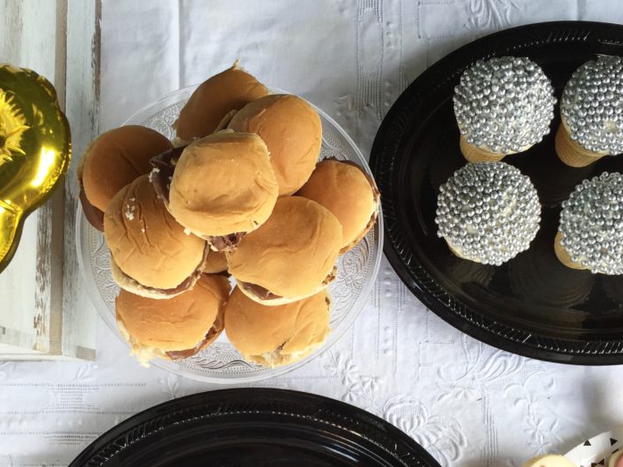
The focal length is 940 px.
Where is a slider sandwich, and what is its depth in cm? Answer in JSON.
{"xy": [150, 244], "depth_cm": 57.0}
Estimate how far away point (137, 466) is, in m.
0.78
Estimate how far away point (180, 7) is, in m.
0.81
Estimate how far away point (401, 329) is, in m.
0.80
